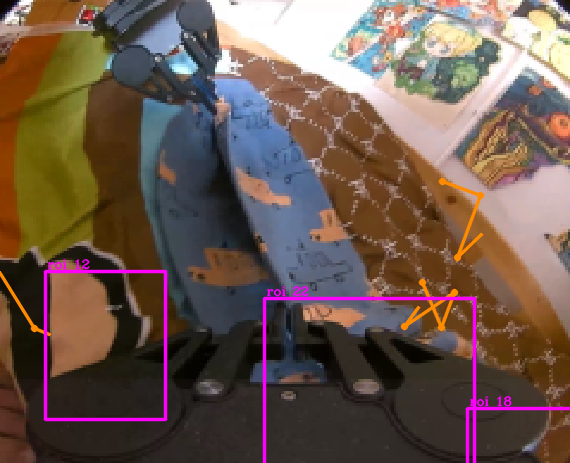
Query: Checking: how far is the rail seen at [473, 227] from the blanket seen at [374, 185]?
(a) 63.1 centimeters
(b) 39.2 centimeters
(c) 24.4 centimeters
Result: c
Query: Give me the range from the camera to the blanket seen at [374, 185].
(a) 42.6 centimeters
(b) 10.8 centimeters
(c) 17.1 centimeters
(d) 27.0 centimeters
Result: a
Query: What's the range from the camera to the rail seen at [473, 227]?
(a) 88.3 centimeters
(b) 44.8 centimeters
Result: b
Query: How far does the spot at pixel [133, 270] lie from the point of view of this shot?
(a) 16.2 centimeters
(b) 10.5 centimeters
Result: a
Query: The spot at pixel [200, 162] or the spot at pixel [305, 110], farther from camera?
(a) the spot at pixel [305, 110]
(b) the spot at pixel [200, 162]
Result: a
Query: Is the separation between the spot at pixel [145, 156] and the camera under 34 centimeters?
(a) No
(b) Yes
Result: b
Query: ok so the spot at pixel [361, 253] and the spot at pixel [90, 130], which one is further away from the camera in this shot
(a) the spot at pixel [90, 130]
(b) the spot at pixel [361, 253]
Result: b
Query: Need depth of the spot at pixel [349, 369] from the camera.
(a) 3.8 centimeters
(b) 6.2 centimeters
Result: b
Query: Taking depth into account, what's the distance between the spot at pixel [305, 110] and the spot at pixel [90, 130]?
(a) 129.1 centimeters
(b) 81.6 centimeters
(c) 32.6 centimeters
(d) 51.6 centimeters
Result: c
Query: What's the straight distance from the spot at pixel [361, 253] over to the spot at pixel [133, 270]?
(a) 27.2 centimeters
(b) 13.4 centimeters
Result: a
